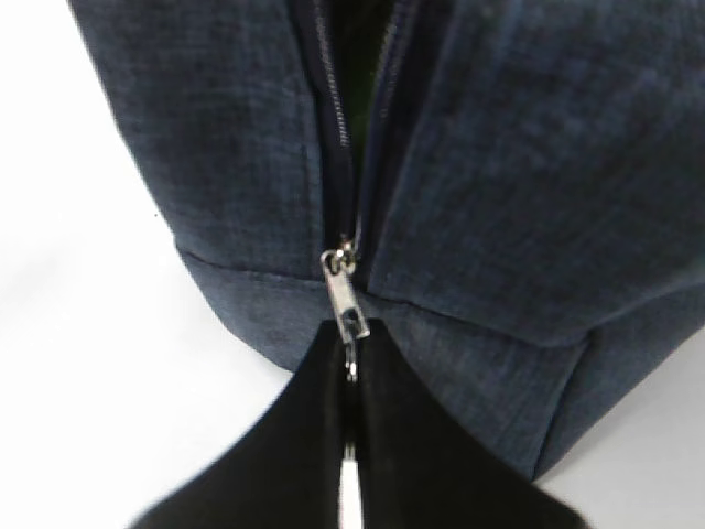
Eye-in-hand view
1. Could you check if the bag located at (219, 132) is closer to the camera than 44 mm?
nope
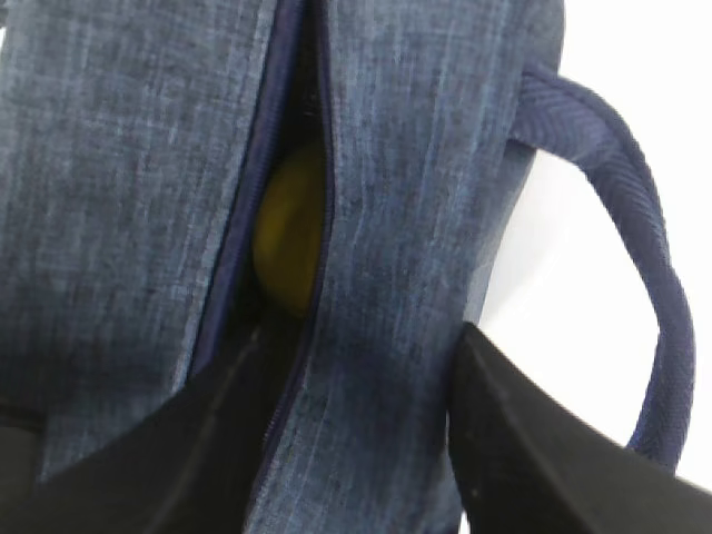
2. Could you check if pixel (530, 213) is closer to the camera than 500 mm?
yep
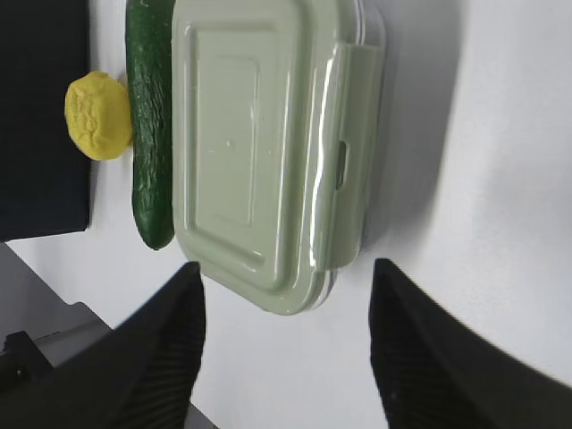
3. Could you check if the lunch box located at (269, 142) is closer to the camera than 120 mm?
nope
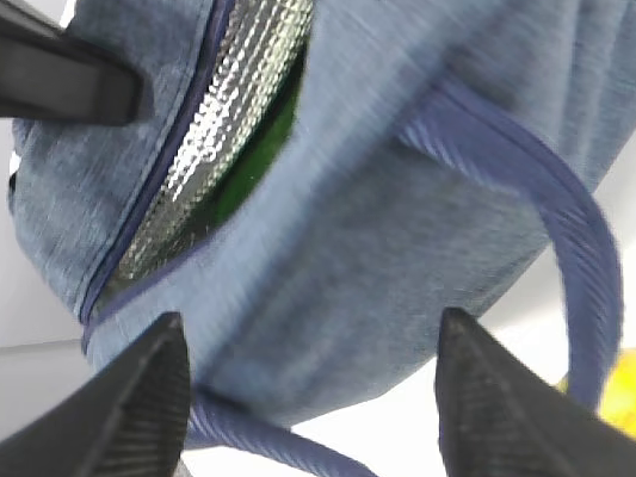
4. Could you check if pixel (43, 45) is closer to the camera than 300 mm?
yep
